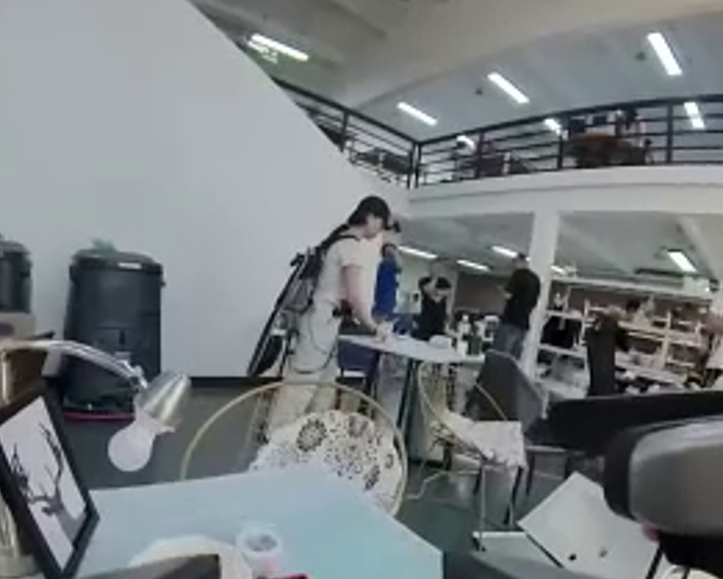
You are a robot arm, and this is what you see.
Q: Given 9.1ft, is pixel (x=497, y=522) nearer the camera than that?
A: yes
Q: Given 4ft, is pixel (x=574, y=486) nearer the camera than that?
A: no
Q: Given 29ft, is pixel (x=638, y=128) nearer the camera than that?
A: yes
Q: Given 3.6ft, is pixel (x=175, y=500) nearer the camera than that?
A: yes
Q: Given 20ft, is pixel (x=192, y=336) nearer the camera than that?
A: yes
